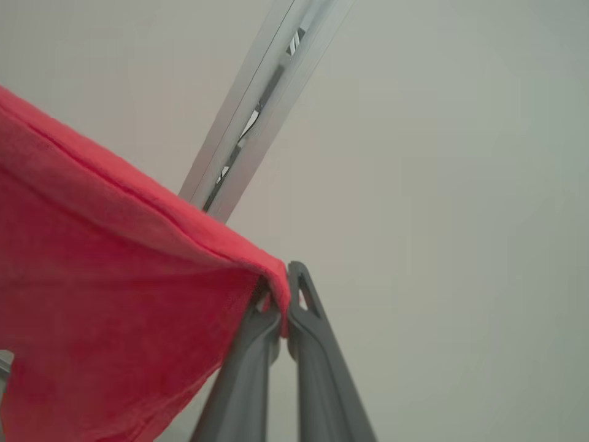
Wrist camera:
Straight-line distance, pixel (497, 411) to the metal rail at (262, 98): 20.5 inches.
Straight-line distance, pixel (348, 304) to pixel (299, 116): 10.1 inches.
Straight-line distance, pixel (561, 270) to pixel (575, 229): 2.0 inches.
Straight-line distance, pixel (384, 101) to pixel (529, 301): 12.1 inches.
